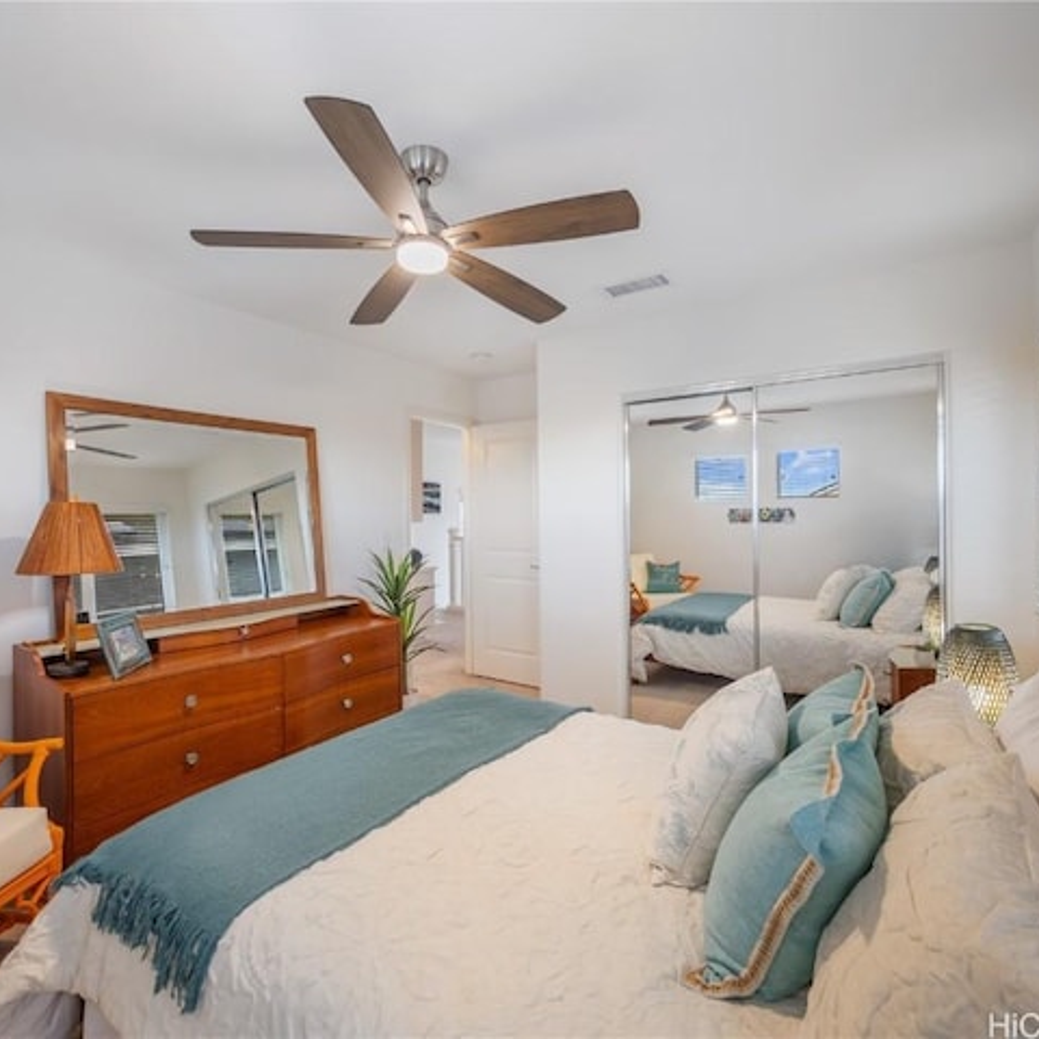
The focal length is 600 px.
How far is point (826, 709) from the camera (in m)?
1.438
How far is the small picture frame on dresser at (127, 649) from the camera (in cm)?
235.9
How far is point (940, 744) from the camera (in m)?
1.251
